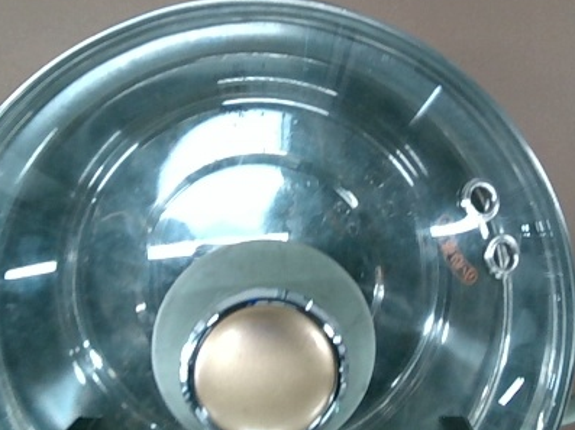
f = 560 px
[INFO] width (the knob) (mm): 37
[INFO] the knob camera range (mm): 147
